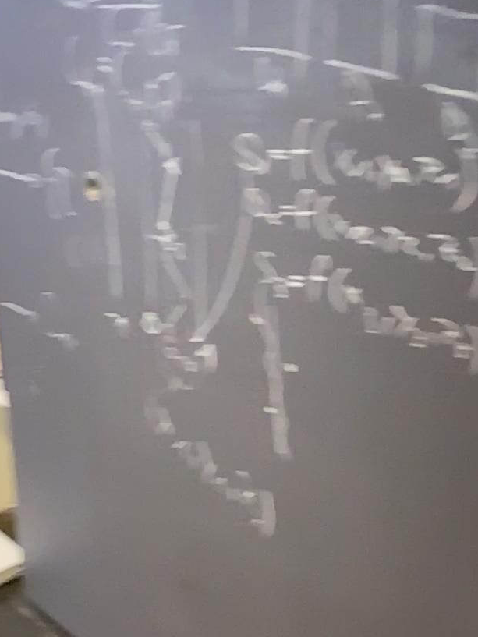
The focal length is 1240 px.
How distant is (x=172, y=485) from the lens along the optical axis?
6.95 feet

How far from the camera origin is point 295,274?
173cm

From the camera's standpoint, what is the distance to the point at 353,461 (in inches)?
67.8

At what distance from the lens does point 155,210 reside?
196 centimetres

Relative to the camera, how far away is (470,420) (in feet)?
5.03

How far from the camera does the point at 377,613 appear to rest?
5.78 ft

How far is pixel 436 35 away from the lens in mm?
1429

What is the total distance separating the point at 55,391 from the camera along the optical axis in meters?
2.43

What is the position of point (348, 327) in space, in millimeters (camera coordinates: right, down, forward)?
(146, 12, 1668)

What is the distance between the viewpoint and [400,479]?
5.43 feet
